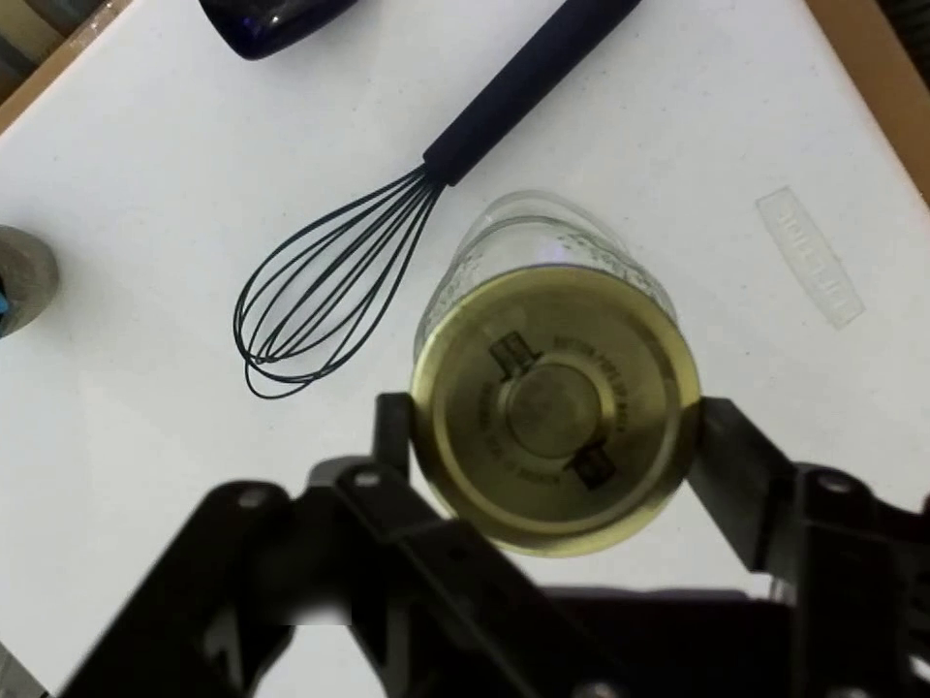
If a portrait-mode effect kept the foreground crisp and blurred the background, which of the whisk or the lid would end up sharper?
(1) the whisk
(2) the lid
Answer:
2
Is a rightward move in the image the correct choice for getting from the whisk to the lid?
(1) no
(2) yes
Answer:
2
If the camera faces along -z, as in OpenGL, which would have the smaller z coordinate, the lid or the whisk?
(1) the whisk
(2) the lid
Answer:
1
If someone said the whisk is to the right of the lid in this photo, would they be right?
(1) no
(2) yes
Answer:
1
